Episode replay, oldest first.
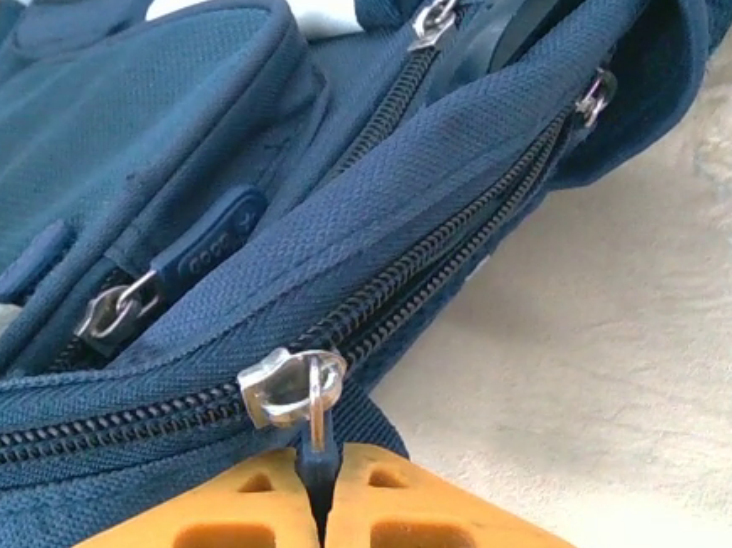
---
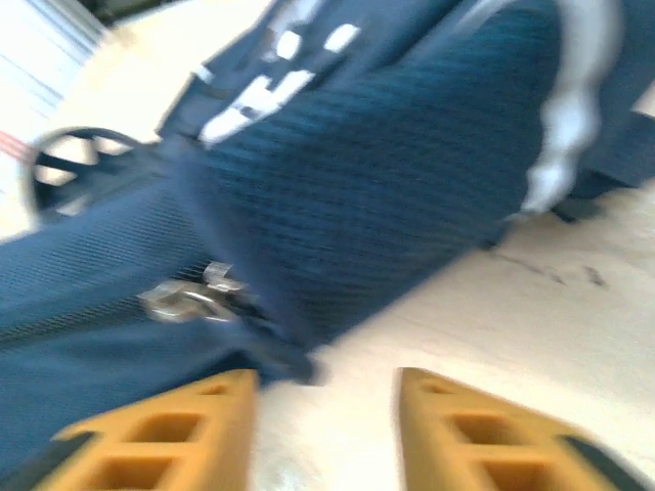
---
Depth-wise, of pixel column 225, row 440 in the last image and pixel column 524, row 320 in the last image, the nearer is pixel column 225, row 440 in the last image.
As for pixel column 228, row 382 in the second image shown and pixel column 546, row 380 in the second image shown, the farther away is pixel column 546, row 380 in the second image shown.
